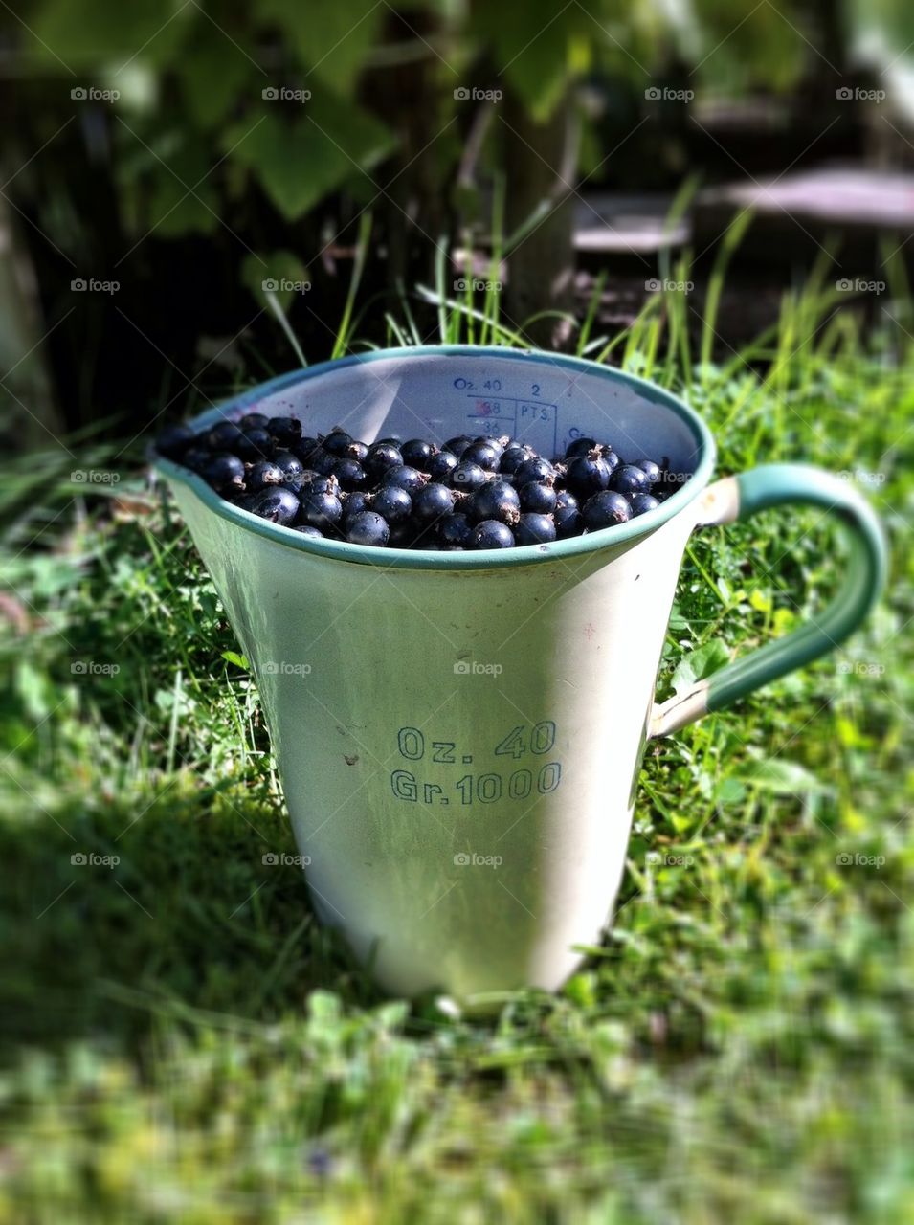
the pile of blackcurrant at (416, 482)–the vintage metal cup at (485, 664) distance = 5.6 centimeters.
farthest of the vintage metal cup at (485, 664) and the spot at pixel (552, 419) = The spot at pixel (552, 419).
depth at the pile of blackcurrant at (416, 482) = 46.7 centimeters.
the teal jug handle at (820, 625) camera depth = 46.8 centimeters.
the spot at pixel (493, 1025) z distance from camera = 52.7 centimeters.
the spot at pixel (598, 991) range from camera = 52.8 centimeters.
